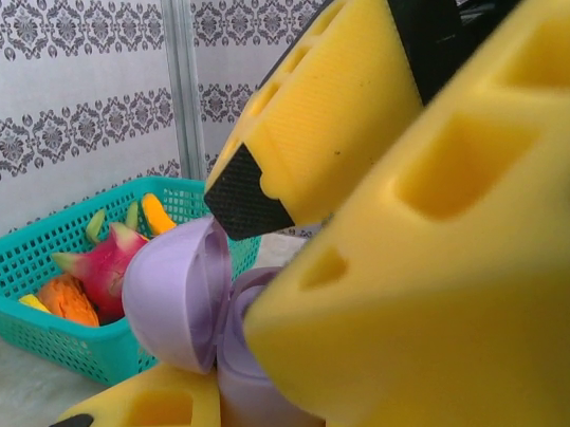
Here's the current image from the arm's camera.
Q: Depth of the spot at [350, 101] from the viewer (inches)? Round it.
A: Maybe 4 in.
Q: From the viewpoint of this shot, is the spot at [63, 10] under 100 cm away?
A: Yes
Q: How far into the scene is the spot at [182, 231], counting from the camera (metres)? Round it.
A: The spot at [182, 231] sits about 0.08 m away.
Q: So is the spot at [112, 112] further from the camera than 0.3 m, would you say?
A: Yes
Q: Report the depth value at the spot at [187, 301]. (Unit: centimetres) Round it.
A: Approximately 7 cm.
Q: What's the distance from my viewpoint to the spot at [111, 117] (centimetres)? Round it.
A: 64 cm or so.
